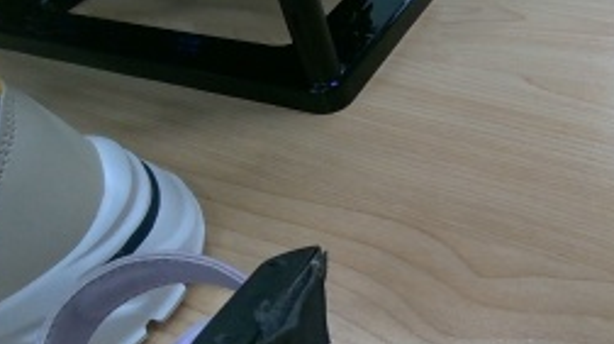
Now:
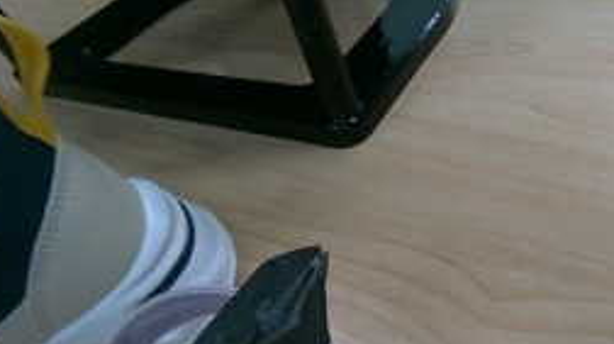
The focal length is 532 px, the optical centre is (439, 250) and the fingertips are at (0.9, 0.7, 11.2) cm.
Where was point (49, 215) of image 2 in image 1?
out of view
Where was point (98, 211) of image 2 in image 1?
[49, 167]
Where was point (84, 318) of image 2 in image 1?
[33, 285]
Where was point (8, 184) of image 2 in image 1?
out of view
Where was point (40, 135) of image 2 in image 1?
out of view
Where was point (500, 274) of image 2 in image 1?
[487, 250]
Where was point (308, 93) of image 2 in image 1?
[286, 55]
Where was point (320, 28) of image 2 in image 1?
out of view
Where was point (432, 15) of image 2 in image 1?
out of view
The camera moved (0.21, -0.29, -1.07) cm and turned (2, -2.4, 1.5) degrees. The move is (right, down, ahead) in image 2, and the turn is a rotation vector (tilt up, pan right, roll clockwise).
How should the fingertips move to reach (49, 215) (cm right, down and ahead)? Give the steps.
In image 1: out of view, so can't triangulate
Depth ≈ 15.1 cm
Right of the camera = (x - centre x) * depth / focal length = (49 - 439) * 15.1 / 532 = -11.1 cm
Down from the camera = (y - centre y) * depth / focal length = (215 - 250) * 15.1 / 532 = -1.0 cm
From the fingertips = (right, down, depth) - fingertips = (-11.1, -1.0, 15.1) - (0.9, 0.7, 11.2) = (-12.0, -1.7, 3.9) cm
Between the fingers? no
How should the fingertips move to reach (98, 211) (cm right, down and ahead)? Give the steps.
In image 1: (49, 167)
Lens distortion: small
With the camera's turn undone = (49, 167) rotated by (-2, 2.4, -1.5) degrees = (82, 198)
Parallax in x = 82 - 98 = -16 px
Pixels from centre = 82 - 439 = -357 px
Depth = (focal length * move right - pixels from centre * move ahead) / parallax = (532 * 0.21 - (-357) * (-1.07)) / (-16) = (111.72 - 381.99) / (-16) = -270.27 / (-16) = 16.9 cm
Right of the camera ≈ -11.0 cm
Down from the camera ≈ -1.3 cm
From the fingertips = (right, down, depth) - fingertips = (-11.0, -1.3, 16.9) - (0.9, 0.7, 11.2) = (-11.9, -2.0, 5.7) cm
Between the fingers? no
